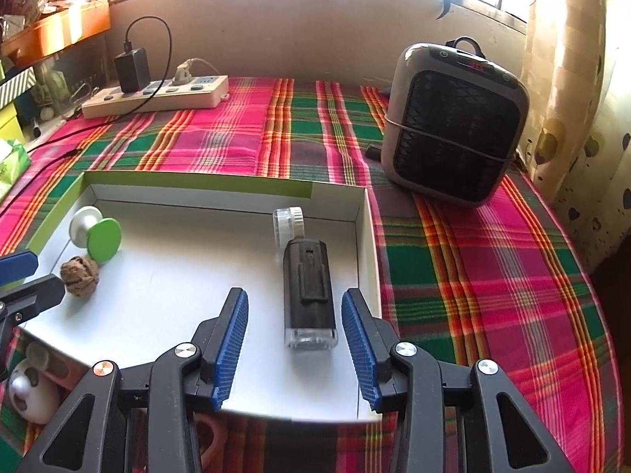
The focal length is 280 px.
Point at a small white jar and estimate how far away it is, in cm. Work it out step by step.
Location: (290, 225)
Edges: (274, 229), (304, 226)
Span in the image = √((304 - 274)² + (229 - 226)²) = 30 px
Real span ≈ 2.0 cm
Distance from the camera = focal length × real span / span in the image = 280 × 2.0 / 30 = 18.7 cm
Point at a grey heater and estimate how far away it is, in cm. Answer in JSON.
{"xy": [455, 123], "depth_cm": 18.0}
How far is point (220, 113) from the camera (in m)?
0.344
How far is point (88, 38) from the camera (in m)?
0.362
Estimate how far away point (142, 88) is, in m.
0.363
